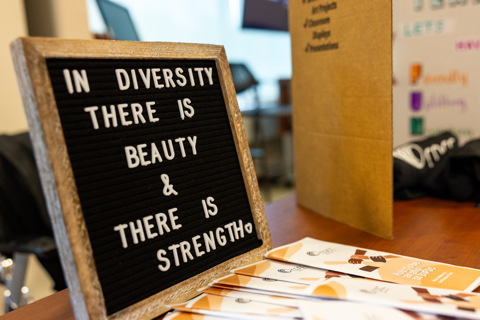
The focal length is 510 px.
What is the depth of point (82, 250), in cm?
43.6
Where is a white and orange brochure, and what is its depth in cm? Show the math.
Location: (287, 271)
Edges: (231, 270), (354, 276)
Size in the image = √((354 - 231)² + (276 - 270)²) = 123 px
Actual size ≈ 12.4 cm
Depth = focal length · actual size / size in the image = 510 · 12.4 / 123 = 51.4 cm
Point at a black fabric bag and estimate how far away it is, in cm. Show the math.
Location: (423, 167)
Edges: (395, 198), (453, 135)
Size in the image = √((453 - 395)² + (198 - 135)²) = 86 px
Actual size ≈ 13.0 cm
Depth = focal length · actual size / size in the image = 510 · 13.0 / 86 = 77.1 cm
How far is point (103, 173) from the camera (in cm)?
46.2
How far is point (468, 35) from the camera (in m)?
1.152
